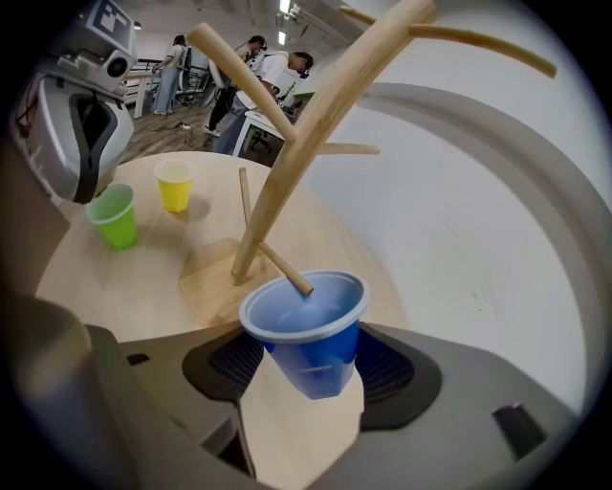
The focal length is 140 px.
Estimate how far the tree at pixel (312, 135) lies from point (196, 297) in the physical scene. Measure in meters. approx 0.225 m
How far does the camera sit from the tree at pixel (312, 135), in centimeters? Somewhere near 6.6 cm.
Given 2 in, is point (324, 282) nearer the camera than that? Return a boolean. false
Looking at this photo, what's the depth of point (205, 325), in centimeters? Depth: 15.3 cm.
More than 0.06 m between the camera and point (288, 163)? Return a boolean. true
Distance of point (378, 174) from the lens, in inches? It's about 28.1 in away.
